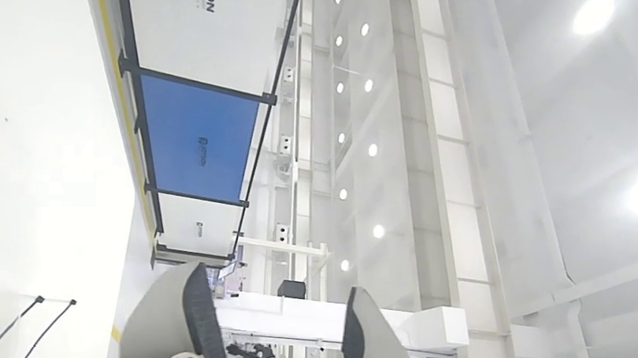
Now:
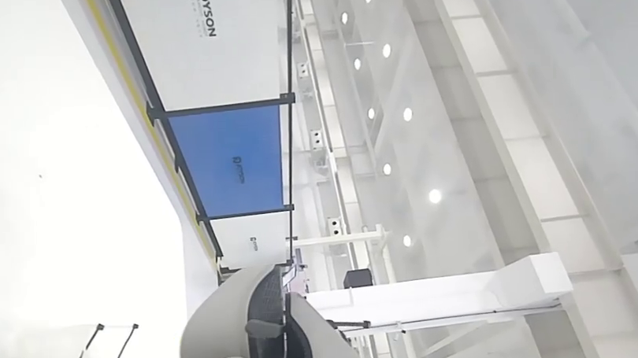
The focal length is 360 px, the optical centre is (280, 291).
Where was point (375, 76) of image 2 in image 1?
[353, 105]
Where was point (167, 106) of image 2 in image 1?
[142, 62]
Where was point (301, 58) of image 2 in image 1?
[289, 63]
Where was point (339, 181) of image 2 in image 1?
[297, 191]
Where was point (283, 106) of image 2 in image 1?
[263, 105]
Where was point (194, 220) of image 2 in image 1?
[142, 189]
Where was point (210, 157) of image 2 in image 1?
[174, 130]
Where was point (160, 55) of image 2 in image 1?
[149, 10]
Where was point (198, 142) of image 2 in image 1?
[166, 109]
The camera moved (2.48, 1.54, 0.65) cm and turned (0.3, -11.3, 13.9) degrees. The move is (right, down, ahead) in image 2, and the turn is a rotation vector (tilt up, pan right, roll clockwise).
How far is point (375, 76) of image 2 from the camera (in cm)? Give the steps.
Same point in image 1: (353, 105)
Lens distortion: small
With the camera's turn undone = (353, 105) rotated by (-0.3, 11.3, -13.9) degrees = (380, 77)
Parallax in x = 380 - 375 = 5 px, too small to triangulate
Estimated depth ≈ 509.9 cm
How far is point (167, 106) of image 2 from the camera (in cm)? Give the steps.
Same point in image 1: (142, 62)
Lens distortion: small
With the camera's turn undone = (142, 62) rotated by (-0.3, 11.3, -13.9) degrees = (172, 108)
Parallax in x = 172 - 167 = 5 px, too small to triangulate
Estimated depth ≈ 237.7 cm
